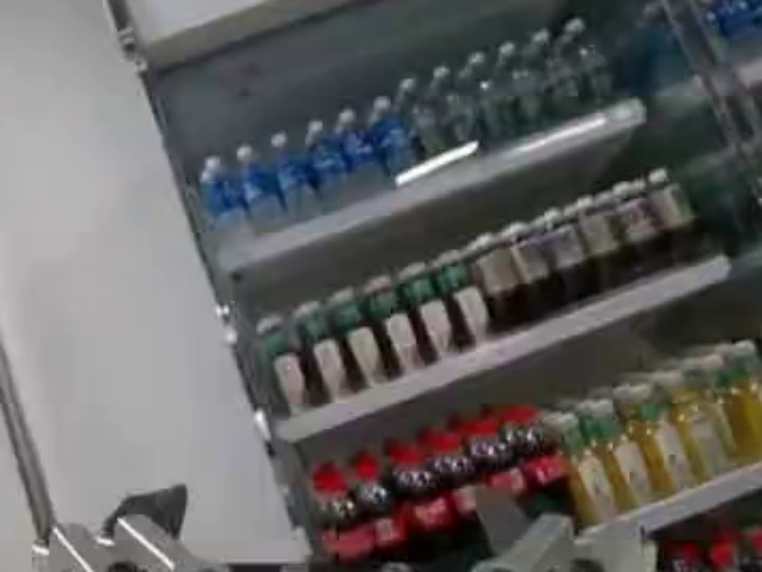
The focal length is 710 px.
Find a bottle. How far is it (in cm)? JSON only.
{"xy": [280, 348], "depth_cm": 131.0}
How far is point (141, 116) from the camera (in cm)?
198.0
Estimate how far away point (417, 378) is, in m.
1.256
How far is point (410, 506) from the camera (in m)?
1.243
